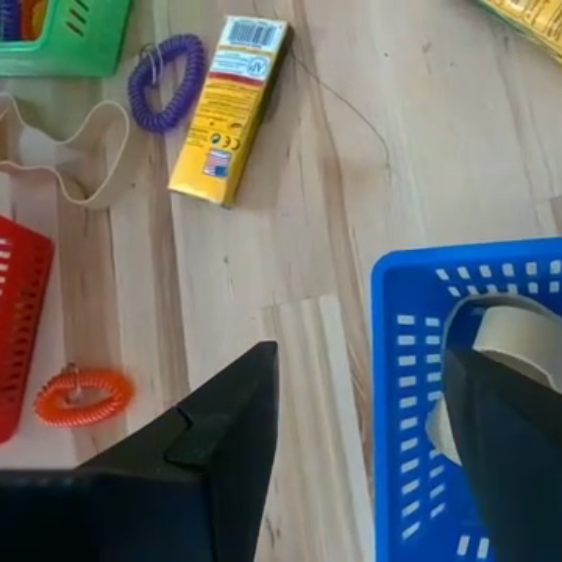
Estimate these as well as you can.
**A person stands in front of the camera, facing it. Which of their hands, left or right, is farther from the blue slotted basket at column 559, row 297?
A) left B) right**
B

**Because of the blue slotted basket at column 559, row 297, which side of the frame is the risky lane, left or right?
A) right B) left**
A

